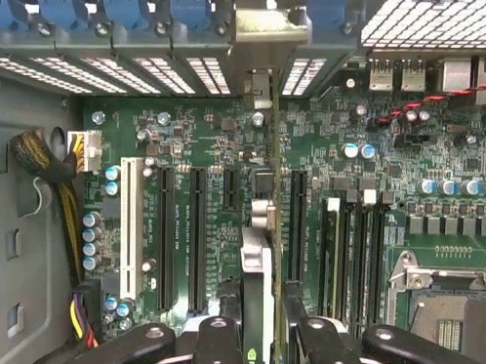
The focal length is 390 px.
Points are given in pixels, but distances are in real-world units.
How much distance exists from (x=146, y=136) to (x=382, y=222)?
15.1 cm

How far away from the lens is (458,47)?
0.192 m

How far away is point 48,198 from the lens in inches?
7.90

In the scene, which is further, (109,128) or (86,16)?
(109,128)

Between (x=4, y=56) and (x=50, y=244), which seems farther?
(x=50, y=244)

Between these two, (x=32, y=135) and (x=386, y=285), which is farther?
(x=386, y=285)

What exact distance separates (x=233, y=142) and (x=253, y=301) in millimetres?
118

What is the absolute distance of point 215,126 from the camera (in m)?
0.235

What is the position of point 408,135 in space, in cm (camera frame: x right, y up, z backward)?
(9.4, 2.7, -22.0)

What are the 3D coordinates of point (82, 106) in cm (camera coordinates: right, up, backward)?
(-10.1, 4.8, -23.8)

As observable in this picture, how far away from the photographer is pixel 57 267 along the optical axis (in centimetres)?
22.5

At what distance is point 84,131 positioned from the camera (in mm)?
239

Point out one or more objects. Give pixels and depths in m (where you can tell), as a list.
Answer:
- motherboard (188, 132): 0.237 m
- gpu (260, 275)

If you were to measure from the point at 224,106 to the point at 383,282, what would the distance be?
145 millimetres

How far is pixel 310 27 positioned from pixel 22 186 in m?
0.158

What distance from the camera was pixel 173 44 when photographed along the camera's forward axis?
5.02 inches

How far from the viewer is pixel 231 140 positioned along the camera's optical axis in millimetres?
236

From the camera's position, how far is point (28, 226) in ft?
0.649
